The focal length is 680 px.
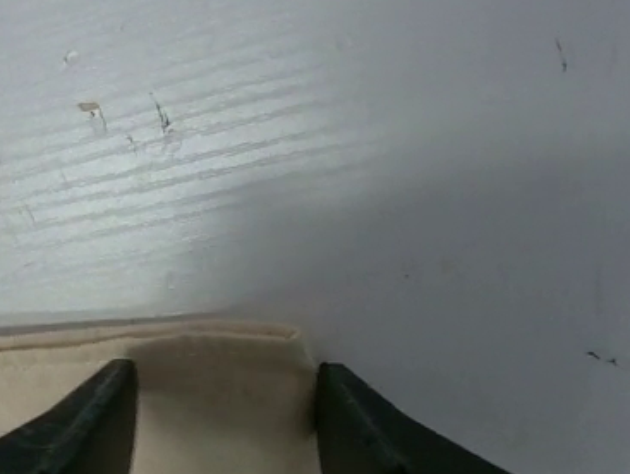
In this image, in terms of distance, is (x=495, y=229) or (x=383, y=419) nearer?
(x=383, y=419)

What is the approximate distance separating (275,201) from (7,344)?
7.3cm

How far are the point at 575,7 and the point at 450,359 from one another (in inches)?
2.83

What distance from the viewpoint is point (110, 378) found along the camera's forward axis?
0.126m

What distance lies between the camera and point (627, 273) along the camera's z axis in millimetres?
141

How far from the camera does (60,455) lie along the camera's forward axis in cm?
8.6

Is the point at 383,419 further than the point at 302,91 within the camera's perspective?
No

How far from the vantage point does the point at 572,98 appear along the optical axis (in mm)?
137

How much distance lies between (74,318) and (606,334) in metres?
0.114

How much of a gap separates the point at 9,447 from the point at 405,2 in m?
0.107

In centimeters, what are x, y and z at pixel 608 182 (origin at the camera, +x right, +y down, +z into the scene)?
(5.6, -1.0, 13.9)

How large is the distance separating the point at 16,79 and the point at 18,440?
86 millimetres

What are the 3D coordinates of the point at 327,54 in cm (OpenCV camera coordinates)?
(0.2, -3.6, 13.9)

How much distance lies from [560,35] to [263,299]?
77mm

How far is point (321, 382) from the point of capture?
13.7cm

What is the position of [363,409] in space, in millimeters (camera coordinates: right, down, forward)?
(8, 28, 109)

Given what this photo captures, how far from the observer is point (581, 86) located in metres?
0.136

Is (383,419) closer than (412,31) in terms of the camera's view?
Yes

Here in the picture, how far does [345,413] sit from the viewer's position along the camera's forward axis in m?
0.112

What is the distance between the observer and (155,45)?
0.140 metres

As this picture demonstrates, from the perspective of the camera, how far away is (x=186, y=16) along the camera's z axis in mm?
139
